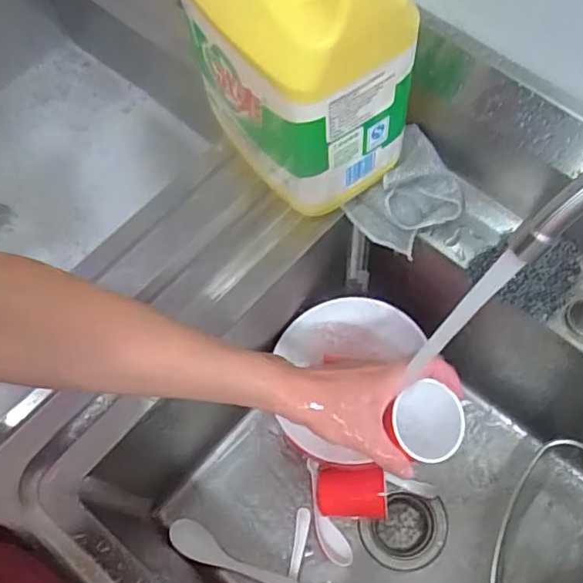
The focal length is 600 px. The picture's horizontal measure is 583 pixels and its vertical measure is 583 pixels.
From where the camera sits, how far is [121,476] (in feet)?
2.021

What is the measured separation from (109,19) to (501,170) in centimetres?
56.8

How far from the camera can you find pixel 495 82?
0.552 m

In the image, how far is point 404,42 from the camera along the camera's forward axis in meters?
0.473

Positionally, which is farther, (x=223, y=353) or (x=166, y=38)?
(x=166, y=38)

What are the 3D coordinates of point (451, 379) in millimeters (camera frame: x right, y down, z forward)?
(135, 74, 489)

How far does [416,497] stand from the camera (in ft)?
2.465

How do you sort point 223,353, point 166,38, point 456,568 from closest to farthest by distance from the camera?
1. point 223,353
2. point 456,568
3. point 166,38

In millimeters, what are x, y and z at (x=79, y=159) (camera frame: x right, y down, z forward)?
(-301, -186, 903)

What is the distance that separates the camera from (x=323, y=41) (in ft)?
1.447

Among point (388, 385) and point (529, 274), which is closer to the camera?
point (388, 385)

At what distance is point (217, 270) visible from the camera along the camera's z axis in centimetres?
61.6

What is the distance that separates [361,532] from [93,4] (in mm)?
778

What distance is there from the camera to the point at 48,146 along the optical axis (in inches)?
36.33

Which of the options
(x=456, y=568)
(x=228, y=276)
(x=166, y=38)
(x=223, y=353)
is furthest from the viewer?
(x=166, y=38)

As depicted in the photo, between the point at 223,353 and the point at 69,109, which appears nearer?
the point at 223,353

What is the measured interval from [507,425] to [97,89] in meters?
0.775

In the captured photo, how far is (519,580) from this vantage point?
67.7cm

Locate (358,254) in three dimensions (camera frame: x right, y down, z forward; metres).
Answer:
(0.086, -0.045, 0.755)

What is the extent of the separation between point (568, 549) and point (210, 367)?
0.542 metres

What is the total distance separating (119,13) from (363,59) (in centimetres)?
49.5

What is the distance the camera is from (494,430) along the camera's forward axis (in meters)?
0.764

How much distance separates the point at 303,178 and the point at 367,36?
0.149m
